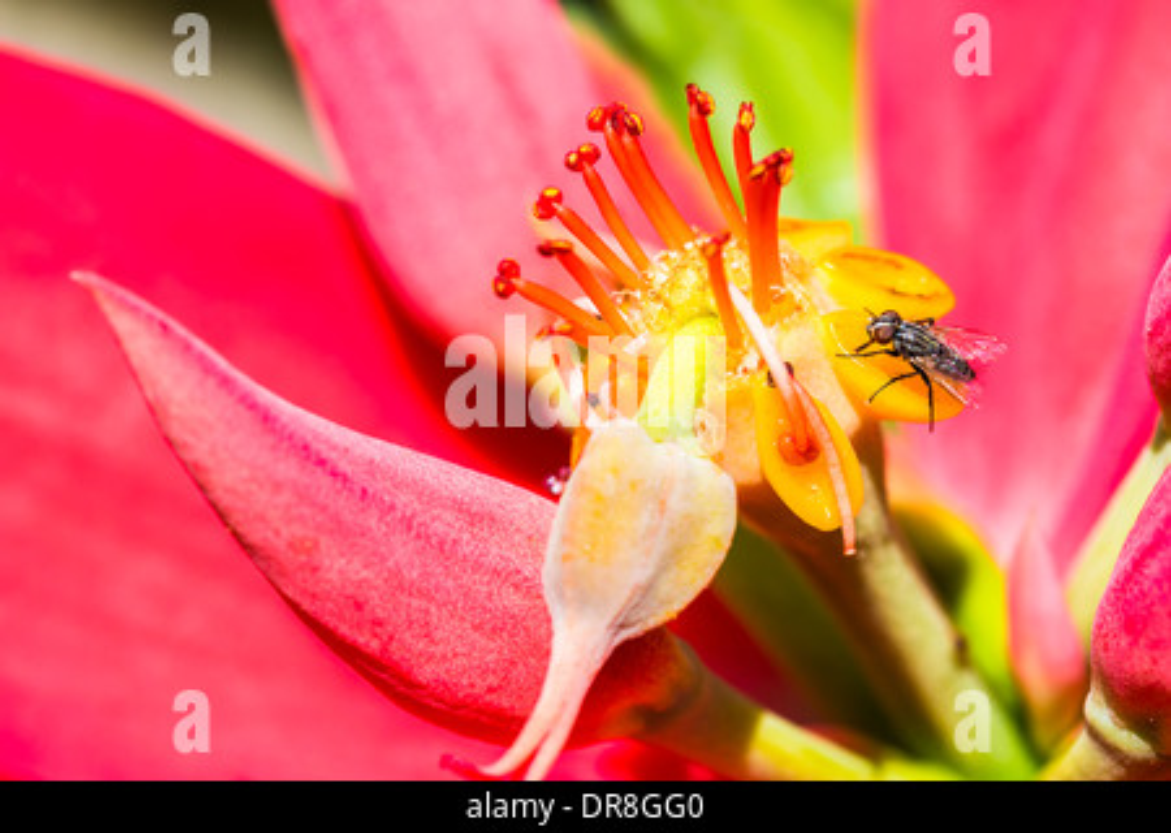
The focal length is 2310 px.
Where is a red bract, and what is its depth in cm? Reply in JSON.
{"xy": [370, 537], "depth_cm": 6.9}
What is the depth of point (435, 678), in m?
0.070
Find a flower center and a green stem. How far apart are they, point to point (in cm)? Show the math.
Flower center: at (729, 290), depth ≈ 7.5 cm
Green stem: at (904, 636), depth ≈ 8.2 cm
Difference across the image ≈ 1.4 cm
Depth difference = 8.2 - 7.5 = 0.7 cm
Straight-line distance = √(difference across the image² + depth difference²) = √(1.4² + 0.7²) = 1.6 cm
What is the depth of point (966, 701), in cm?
8.4
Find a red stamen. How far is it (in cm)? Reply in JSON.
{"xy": [766, 225], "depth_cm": 7.7}
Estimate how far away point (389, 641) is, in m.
0.069
